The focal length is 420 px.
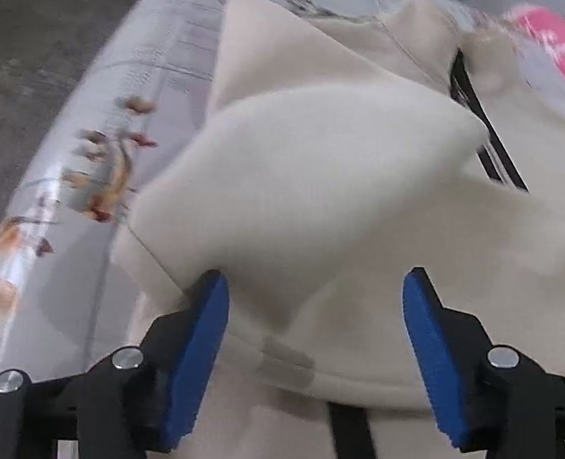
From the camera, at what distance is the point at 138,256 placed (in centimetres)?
13.1

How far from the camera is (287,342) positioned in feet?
0.514

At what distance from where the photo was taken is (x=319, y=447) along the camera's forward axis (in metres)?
0.148

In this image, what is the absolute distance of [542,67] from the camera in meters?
0.542

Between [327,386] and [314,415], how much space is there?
0.013 metres

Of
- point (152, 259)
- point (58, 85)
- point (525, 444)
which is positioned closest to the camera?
point (525, 444)

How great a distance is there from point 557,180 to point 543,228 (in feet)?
0.359

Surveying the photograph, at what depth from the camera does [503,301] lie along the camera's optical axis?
0.207 meters

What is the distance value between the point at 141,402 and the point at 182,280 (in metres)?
0.060

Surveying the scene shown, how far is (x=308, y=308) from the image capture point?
0.556 ft

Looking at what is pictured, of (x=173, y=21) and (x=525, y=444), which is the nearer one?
(x=525, y=444)

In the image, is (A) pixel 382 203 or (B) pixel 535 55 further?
(B) pixel 535 55

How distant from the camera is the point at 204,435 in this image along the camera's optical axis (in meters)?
0.136

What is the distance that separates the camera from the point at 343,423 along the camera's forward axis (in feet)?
0.513

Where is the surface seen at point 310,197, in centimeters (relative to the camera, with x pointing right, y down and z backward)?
(1.0, -1.1, -14.7)

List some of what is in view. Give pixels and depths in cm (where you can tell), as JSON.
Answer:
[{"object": "bed", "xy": [150, 68], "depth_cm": 24.5}, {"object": "cream jacket", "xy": [384, 178]}]

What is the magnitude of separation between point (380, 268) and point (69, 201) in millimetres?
149

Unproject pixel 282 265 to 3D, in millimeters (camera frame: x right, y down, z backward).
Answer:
(0, 12, -142)
